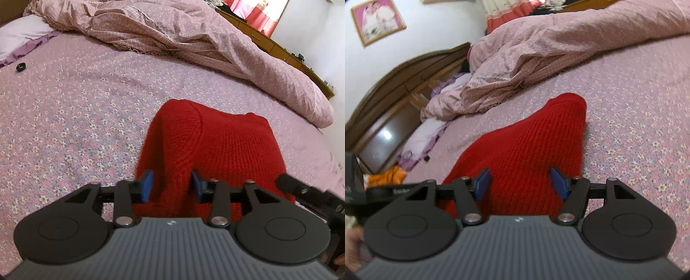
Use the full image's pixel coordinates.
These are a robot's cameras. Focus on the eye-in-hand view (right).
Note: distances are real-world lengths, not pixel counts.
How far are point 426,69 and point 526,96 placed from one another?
135.6 cm

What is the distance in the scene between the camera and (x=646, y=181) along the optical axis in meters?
0.138

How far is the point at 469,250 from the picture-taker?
0.039 meters

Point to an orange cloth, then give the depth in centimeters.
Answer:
(386, 175), 59.8 centimeters

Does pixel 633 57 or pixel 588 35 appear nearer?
pixel 633 57

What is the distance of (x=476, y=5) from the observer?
216.0 centimetres

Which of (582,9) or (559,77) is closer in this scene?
(559,77)

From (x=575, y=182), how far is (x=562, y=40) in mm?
540

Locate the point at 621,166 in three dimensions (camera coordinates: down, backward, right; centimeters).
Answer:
(4.3, -17.6, 13.3)

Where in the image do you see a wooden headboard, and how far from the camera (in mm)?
(399, 86), 1075 mm

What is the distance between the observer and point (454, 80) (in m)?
1.403

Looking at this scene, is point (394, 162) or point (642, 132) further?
point (394, 162)

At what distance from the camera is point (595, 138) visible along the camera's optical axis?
0.240m

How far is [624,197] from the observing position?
0.068 metres

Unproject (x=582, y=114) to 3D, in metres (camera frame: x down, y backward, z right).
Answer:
(-0.025, -0.206, 0.085)

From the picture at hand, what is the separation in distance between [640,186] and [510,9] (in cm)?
272.4

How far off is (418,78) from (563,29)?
4.536 feet

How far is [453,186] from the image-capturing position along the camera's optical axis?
0.084 meters

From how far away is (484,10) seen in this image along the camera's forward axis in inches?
86.87
